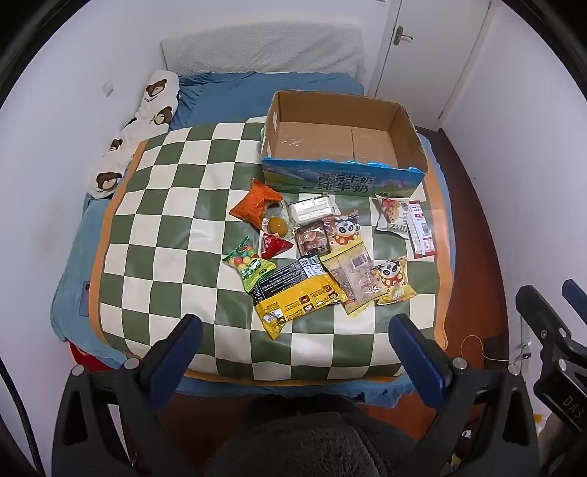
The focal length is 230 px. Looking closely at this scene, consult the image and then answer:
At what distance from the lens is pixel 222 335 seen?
398 millimetres

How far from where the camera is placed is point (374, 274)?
1.374 ft

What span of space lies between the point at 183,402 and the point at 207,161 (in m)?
1.243

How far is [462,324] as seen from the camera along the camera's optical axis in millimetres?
1123

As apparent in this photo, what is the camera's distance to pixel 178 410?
920 millimetres

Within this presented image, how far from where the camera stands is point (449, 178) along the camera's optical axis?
1.510 m

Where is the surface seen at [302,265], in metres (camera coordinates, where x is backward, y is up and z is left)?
(-0.421, -0.029, -0.014)

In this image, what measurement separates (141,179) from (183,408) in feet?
3.935

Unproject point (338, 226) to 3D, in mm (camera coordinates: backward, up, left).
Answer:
(-432, 45, -84)

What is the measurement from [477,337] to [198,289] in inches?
66.66

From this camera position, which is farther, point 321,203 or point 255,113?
point 255,113

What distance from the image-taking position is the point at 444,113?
5.030 ft

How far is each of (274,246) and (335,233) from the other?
11.9 centimetres

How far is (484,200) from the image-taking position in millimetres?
1353

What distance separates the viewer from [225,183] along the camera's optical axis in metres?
0.483

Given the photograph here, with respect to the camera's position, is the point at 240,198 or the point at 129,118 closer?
the point at 240,198

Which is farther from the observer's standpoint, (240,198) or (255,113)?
(255,113)

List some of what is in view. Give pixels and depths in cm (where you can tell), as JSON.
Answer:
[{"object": "white packet", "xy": [393, 218], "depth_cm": 44.2}, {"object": "bear pillow", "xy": [139, 136]}, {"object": "checked mat", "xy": [165, 206], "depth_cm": 46.8}, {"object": "box", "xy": [341, 180], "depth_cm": 41.4}, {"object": "yellow pack", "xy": [297, 297], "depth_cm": 39.9}, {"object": "orange packet", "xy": [257, 202], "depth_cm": 43.8}]
